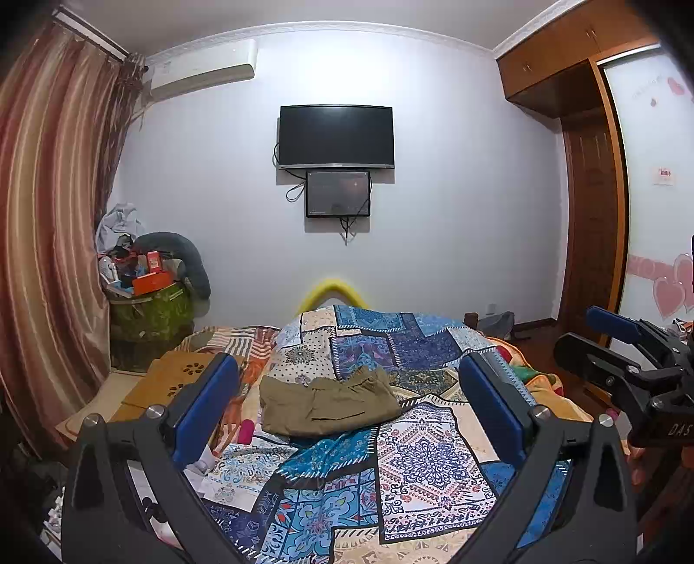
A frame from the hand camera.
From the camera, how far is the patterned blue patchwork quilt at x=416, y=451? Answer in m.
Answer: Close to 0.387 meters.
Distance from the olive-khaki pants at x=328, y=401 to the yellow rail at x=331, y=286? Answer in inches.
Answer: Approximately 47.5 inches.
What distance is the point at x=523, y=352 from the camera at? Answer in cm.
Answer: The point at x=523, y=352 sits about 172.2 centimeters away.
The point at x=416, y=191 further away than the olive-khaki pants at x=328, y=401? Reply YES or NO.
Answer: YES
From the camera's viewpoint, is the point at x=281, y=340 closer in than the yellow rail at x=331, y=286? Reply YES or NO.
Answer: YES
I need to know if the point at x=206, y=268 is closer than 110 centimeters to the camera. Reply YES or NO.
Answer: NO
